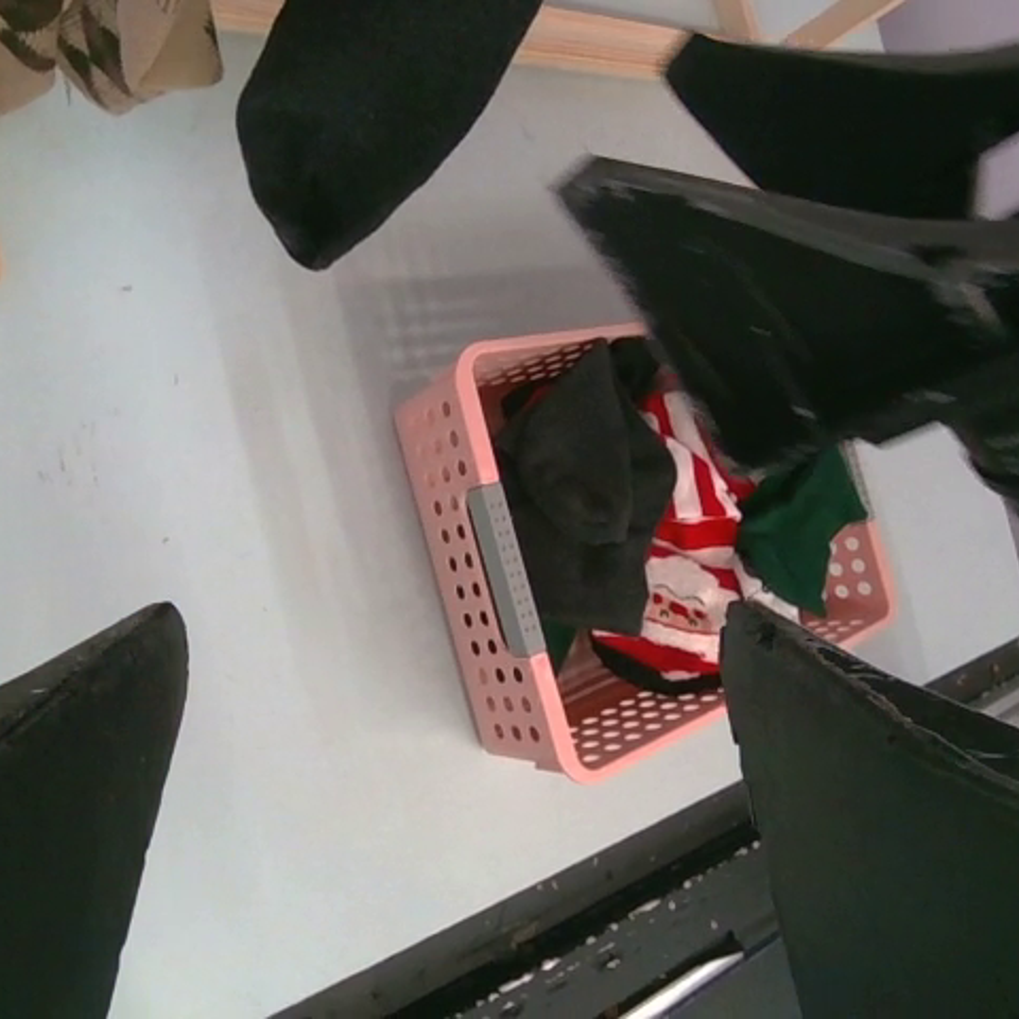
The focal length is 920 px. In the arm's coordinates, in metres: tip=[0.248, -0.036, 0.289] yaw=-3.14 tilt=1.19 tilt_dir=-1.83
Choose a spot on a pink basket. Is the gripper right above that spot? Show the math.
Pink basket: pixel (553, 731)
Going straight down, the gripper lands at: (94, 687)
Gap right in the picture ≈ 0.180 m
Gap up in the picture ≈ -0.018 m
Picture right, in the arm's axes = (cos(yaw), sin(yaw)) = (cos(-3.14), sin(-3.14)) = (-1.000, -0.002)
Picture up, in the arm's axes = (-sin(yaw), cos(yaw)) = (0.002, -1.000)
Move = gap right * picture right + gap up * picture up = 0.180 * (-1.000, -0.002) + (-0.018) * (0.002, -1.000) = (-0.180, 0.018) m
New position = tip + move = (0.248, -0.036) + (-0.180, 0.018) = (0.068, -0.018) m
Distance to move = sqrt((-0.180)^2 + 0.018^2) = 0.181 m
Lined up (within 0.02 m)? 0.181 >= 0.02, so no
